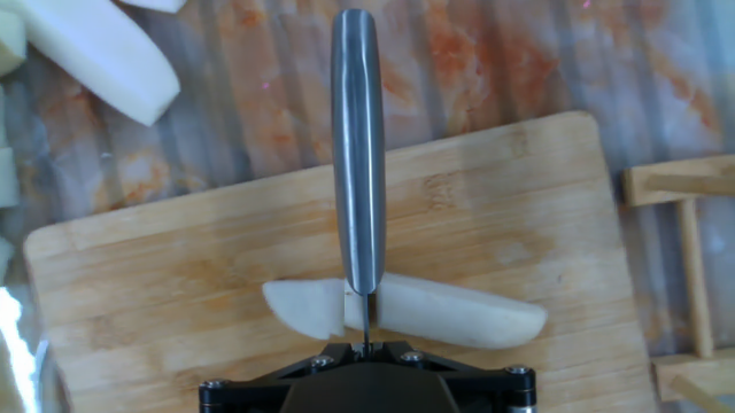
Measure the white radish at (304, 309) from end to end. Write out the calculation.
Physical size ≈ 4.1 cm
Edges: (272, 310), (344, 308)
Size in the image = √((344 − 272)² + (310 − 308)²) = 72 px
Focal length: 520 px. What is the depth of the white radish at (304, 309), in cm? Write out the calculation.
Depth = focal length × physical size ÷ size in the image = 520 × 4.1 ÷ 72 = 29.6 cm
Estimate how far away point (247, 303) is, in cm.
30.3
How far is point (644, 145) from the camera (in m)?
0.301
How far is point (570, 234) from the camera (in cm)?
29.0
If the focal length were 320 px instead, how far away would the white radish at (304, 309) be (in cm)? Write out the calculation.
Depth = focal length × physical size ÷ size in the image = 320 × 4.1 ÷ 72 = 18.2 cm
